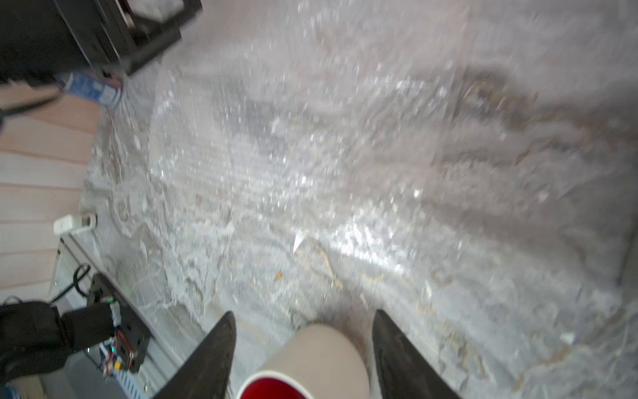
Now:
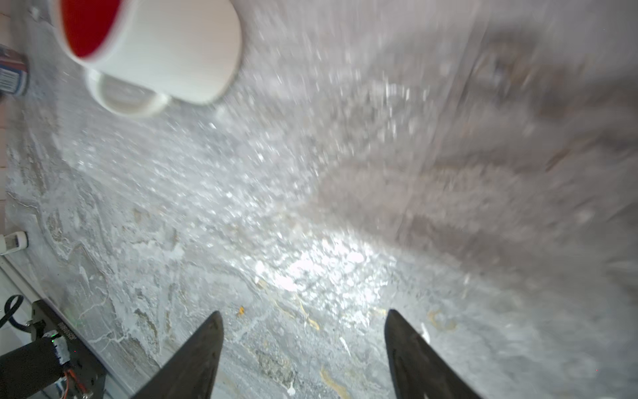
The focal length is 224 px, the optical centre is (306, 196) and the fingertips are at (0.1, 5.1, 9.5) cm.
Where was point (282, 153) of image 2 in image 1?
[323, 151]
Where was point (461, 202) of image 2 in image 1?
[455, 187]
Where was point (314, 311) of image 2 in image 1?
[340, 273]
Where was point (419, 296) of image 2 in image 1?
[423, 259]
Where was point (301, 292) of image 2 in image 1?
[331, 258]
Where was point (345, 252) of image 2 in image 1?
[368, 225]
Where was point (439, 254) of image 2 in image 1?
[439, 226]
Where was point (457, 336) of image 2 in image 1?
[452, 290]
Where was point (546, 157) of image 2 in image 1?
[515, 155]
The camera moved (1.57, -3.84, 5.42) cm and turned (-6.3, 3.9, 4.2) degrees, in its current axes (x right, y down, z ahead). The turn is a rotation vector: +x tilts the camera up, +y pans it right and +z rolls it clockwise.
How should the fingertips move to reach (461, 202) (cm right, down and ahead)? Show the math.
Match in image 1: (455, 187)
Lens distortion: small
With the camera's turn undone = (455, 187) rotated by (6.3, -3.9, -4.2) degrees = (434, 153)
Shift in y = 153 - 202 = -49 px
Pixels from centre = 153 - 196 = -43 px
Depth = (focal length · move down - pixels from centre · move ahead) / shift = (224 · (-3.84) - (-43) · 5.42) / (-49) = (-860.16 - (-233.06)) / (-49) = -627.1 / (-49) = 12.8 cm
Right of the camera = (x - centre x) · depth / focal length = (461 - 306) · 12.8 / 224 = 8.9 cm
Down from the camera = (y - centre y) · depth / focal length = (202 - 196) · 12.8 / 224 = 0.3 cm
From the fingertips = (right, down, depth) - fingertips = (8.9, 0.3, 12.8) - (0.1, 5.1, 9.5) = (8.8, -4.8, 3.3) cm
Between the fingers? no
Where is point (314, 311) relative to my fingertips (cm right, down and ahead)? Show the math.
Match in image 1: (340, 273)
Lens distortion: small
With the camera's turn undone = (340, 273) rotated by (6.3, -3.9, -4.2) degrees = (328, 244)
Shift in y = 244 - 311 = -67 px
Pixels from centre = 244 - 196 = 48 px
Depth = (focal length · move down - pixels from centre · move ahead) / shift = (224 · (-3.84) - 48 · 5.42) / (-67) = (-860.16 - 260.16) / (-67) = -1120.32 / (-67) = 16.7 cm
Right of the camera ≈ 0.6 cm
Down from the camera ≈ 8.0 cm
From the fingertips = (right, down, depth) - fingertips = (0.6, 8.0, 16.7) - (0.1, 5.1, 9.5) = (0.5, 2.9, 7.2) cm
Between the fingers? no
